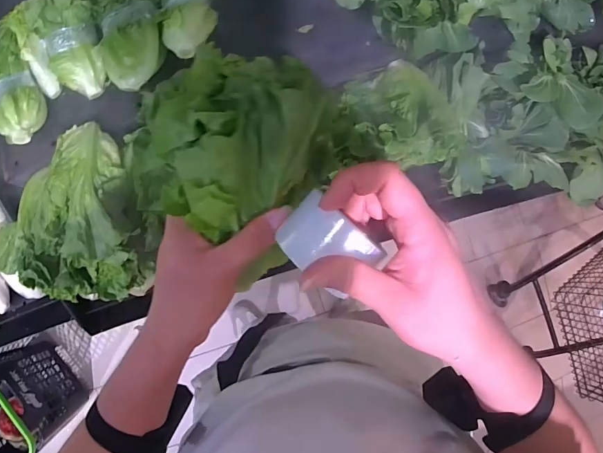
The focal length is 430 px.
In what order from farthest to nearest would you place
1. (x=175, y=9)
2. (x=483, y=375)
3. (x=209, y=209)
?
(x=175, y=9)
(x=209, y=209)
(x=483, y=375)

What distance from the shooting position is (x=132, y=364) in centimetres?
28.8

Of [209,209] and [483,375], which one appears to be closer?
[483,375]

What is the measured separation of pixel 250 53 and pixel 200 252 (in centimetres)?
38.3

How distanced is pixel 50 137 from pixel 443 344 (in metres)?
0.578

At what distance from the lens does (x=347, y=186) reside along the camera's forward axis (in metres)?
0.242

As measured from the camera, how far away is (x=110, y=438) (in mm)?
294

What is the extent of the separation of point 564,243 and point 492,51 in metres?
1.258

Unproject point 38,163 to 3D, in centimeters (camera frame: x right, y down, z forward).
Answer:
(-38.3, -11.1, 54.1)

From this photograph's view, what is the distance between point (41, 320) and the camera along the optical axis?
70.9 cm

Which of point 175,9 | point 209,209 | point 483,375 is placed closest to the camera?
point 483,375

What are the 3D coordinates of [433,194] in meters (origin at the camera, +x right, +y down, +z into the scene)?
(0.227, -0.061, 0.713)

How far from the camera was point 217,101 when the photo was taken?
0.270 m

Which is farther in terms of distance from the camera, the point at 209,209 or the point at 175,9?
the point at 175,9

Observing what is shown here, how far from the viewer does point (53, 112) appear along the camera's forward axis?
53.9cm

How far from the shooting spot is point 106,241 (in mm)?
478

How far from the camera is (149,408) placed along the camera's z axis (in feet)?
0.974

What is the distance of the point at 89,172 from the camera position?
18.69 inches

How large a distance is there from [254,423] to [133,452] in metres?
0.108

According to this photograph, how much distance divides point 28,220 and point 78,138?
145mm

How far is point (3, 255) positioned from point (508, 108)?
2.739 feet

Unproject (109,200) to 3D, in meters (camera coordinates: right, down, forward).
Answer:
(-0.234, -0.039, 0.490)
